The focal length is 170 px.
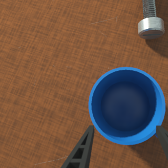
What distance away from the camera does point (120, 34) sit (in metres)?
0.267

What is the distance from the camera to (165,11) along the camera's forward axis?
255 mm

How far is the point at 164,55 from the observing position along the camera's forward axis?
0.246 metres

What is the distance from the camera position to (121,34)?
26.6cm

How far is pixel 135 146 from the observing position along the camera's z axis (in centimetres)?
23.8

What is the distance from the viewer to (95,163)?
0.248 m

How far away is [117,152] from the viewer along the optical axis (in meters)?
0.243

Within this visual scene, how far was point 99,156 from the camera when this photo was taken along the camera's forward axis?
0.248 metres

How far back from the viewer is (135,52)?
10.12 inches
